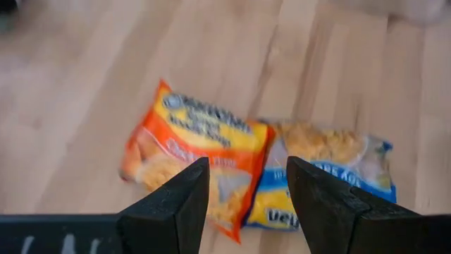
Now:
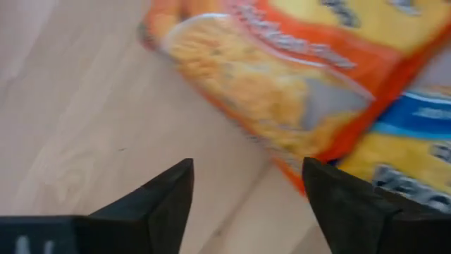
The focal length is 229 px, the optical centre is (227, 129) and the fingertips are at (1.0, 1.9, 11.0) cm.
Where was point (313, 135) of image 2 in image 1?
[229, 203]
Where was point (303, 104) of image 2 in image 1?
[218, 189]
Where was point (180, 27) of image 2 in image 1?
[143, 166]
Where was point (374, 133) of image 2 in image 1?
[259, 193]
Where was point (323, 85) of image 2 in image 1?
[225, 176]
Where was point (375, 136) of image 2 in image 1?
[260, 194]
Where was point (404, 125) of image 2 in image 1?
[270, 184]
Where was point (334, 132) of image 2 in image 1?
[241, 197]
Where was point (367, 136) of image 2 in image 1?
[256, 195]
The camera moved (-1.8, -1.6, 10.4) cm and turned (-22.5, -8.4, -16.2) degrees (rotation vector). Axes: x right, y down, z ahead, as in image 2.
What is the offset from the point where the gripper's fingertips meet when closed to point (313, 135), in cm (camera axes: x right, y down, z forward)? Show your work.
Same point in image 1: (229, 203)
Lens distortion: small
Without the rotation = (229, 203) rotated by (22.5, 8.4, 16.2) degrees = (254, 114)
Shift in x = 254 − 313 = -59 px
Pixels from centre = 254 − 227 = 27 px
Depth = (focal length × move right − pixels from centre × move ahead) / shift = (229 × (-1.8) − 27 × 10.4) / (-59) = (-412.2 − 280.8) / (-59) = -693 / (-59) = 11.7 cm
Right of the camera = (x − centre x) × depth / focal length = (313 − 227) × 11.7 / 229 = 4.4 cm
Down from the camera = (y − centre y) × depth / focal length = (135 − 129) × 11.7 / 229 = 0.3 cm
Offset = (right, down, depth) − fingertips = (4.4, 0.3, 11.7) − (1.0, 1.9, 11.0) = (3.4, -1.6, 0.7) cm
Between the fingers? maybe
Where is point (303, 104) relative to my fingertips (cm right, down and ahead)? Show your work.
Same point in image 1: (218, 189)
Lens distortion: small
Without the rotation = (218, 189) rotated by (22.5, 8.4, 16.2) degrees = (248, 99)
Shift in x = 248 − 303 = -55 px
Pixels from centre = 248 − 227 = 21 px
Depth = (focal length × move right − pixels from centre × move ahead) / shift = (229 × (-1.8) − 21 × 10.4) / (-55) = (-412.2 − 218.4) / (-55) = -630.6 / (-55) = 11.5 cm
Right of the camera = (x − centre x) × depth / focal length = (303 − 227) × 11.5 / 229 = 3.8 cm
Down from the camera = (y − centre y) × depth / focal length = (104 − 129) × 11.5 / 229 = -1.3 cm
Offset = (right, down, depth) − fingertips = (3.8, -1.3, 11.5) − (1.0, 1.9, 11.0) = (2.8, -3.2, 0.5) cm
Between the fingers? no
